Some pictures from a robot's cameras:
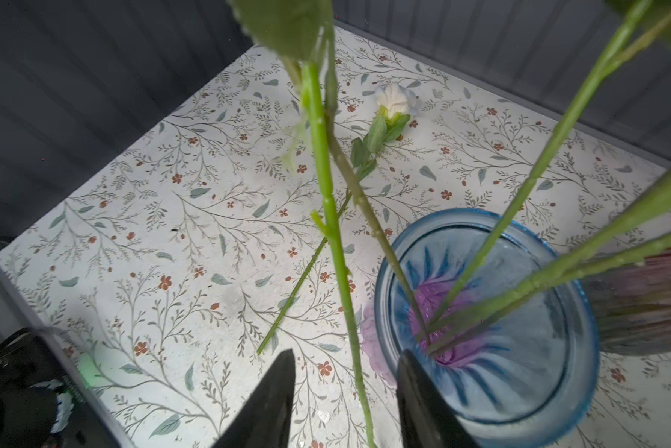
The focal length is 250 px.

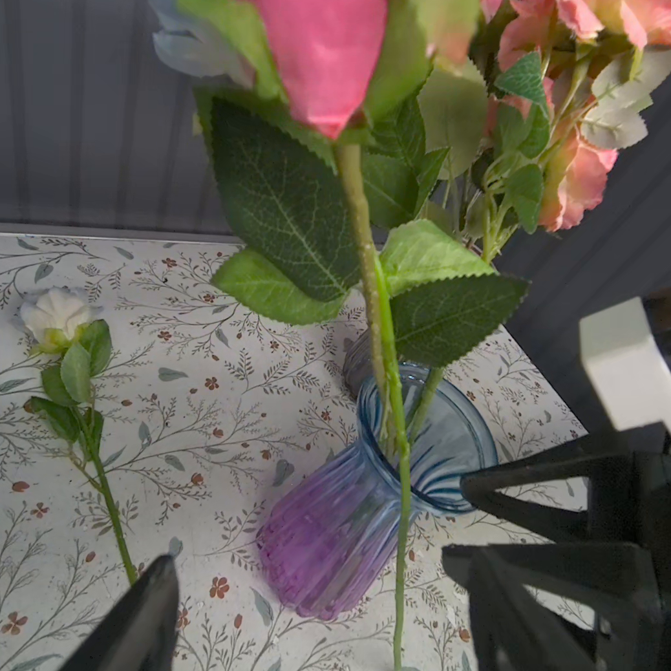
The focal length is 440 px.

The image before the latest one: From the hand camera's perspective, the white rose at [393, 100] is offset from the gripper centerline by 66 mm up.
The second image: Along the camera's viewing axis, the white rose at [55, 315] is 422 mm out.
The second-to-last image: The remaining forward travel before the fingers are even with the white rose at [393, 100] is 382 mm.
